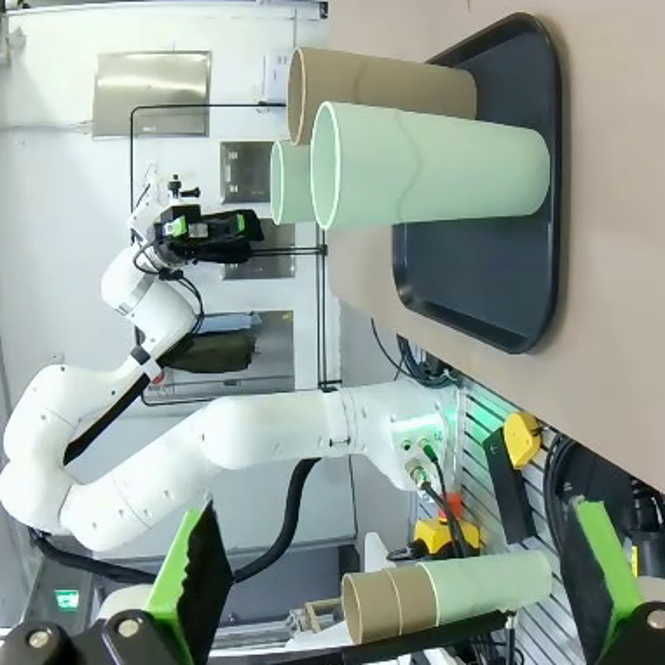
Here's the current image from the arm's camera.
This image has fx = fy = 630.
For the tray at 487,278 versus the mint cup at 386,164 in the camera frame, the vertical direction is down.
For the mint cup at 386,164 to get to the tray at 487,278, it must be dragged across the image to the right.
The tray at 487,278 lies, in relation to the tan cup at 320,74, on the right side of it in the image.
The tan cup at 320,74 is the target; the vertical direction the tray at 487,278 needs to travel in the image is up.
